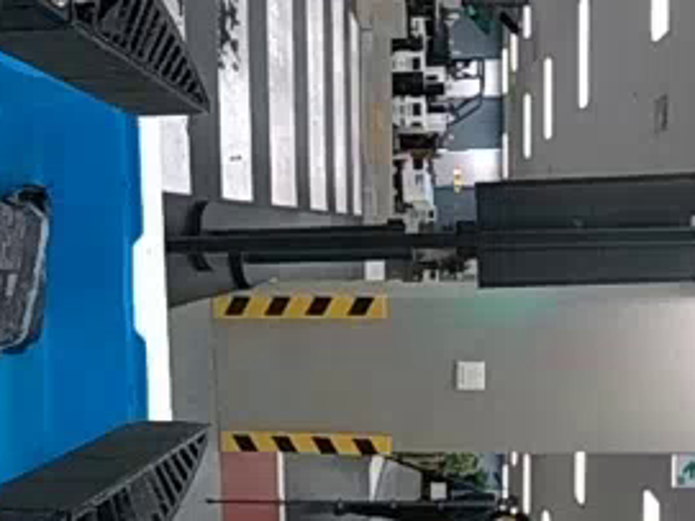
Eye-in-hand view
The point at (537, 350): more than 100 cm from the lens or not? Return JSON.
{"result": true}
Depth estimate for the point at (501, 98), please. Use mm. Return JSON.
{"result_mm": 9197}
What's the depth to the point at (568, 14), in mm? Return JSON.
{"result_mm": 7136}
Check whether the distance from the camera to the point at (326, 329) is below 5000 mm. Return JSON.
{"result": true}
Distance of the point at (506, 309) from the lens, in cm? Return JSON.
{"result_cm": 239.5}
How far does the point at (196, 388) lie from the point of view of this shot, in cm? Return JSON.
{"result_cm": 244.1}
